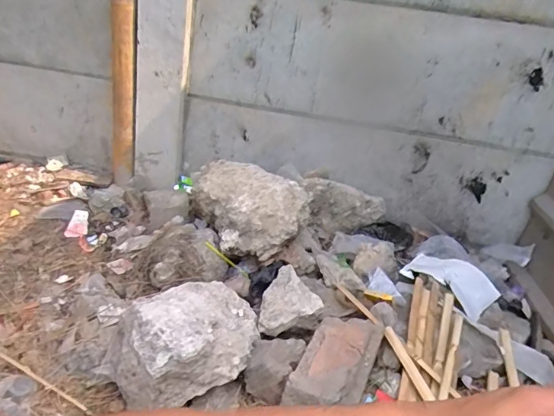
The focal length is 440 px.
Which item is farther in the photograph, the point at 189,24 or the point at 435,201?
the point at 435,201

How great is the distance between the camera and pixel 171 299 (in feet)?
3.29

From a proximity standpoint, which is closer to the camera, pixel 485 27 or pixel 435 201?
pixel 485 27

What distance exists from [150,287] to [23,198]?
65.9 cm

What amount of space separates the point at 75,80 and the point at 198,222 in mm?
702

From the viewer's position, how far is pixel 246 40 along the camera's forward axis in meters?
1.51

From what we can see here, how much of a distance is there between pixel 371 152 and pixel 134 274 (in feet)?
3.09

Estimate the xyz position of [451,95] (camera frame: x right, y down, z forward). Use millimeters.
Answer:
(581, -375, 1524)

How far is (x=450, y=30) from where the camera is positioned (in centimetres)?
143.1

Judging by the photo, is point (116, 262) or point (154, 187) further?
point (154, 187)

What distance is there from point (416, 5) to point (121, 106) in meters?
1.03

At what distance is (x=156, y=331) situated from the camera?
89.3 centimetres

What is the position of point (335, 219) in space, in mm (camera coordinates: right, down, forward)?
(216, 41, 1658)

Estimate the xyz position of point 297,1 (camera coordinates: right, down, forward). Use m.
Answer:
(0.066, -0.672, 1.454)

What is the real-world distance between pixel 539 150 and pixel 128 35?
1.43m

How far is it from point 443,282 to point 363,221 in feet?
1.25

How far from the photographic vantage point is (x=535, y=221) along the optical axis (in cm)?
158.8

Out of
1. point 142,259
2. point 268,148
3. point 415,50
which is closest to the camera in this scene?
point 142,259

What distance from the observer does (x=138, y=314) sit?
95.0 centimetres

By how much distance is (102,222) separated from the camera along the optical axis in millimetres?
1490

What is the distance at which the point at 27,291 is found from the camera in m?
1.18

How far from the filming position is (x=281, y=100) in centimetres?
162.9

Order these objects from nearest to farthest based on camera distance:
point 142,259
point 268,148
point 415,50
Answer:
point 142,259
point 415,50
point 268,148
